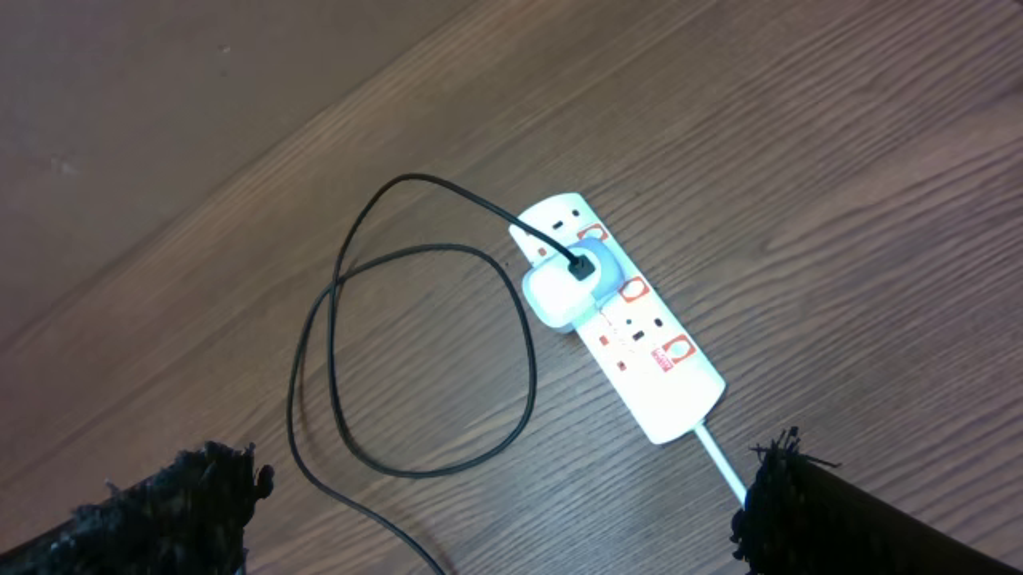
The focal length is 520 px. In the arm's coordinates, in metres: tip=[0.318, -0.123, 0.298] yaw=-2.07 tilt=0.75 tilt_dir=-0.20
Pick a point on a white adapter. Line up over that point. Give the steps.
White adapter: at (609, 305)
Going straight down, the gripper lands at: (622, 447)
Gap right in the picture ~ -0.001 m
Gap up in the picture ~ 0.100 m
Picture right, in the arm's axes = (cos(yaw), sin(yaw)) = (cos(-2.07), sin(-2.07)) = (-0.479, -0.878)
Picture up, in the arm's axes = (-sin(yaw), cos(yaw)) = (0.878, -0.479)
Move = gap right * picture right + gap up * picture up = -0.001 * (-0.479, -0.878) + 0.100 * (0.878, -0.479) = (0.088, -0.047) m
Target = tip + move = (0.318, -0.123) + (0.088, -0.047) = (0.406, -0.170) m
Length of the move = sqrt(0.088**2 + (-0.047)**2) = 0.100 m
Lined up before moving (within 0.02 m)? 0.100 >= 0.02, so no
